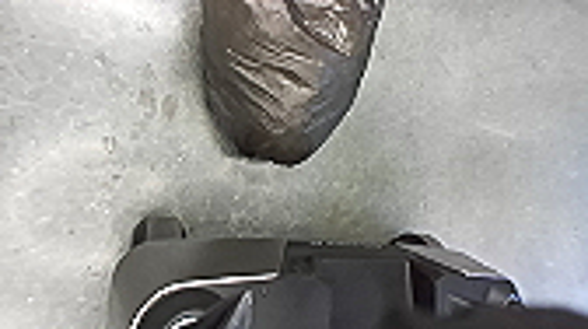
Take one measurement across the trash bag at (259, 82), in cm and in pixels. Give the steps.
Physical size ≈ 24.3 cm
Endpoints: (204, 82), (358, 82)
Size in pixels = 358 − 204 = 154 px
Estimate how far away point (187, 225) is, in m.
0.580
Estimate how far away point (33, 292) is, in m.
0.508
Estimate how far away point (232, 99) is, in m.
0.486
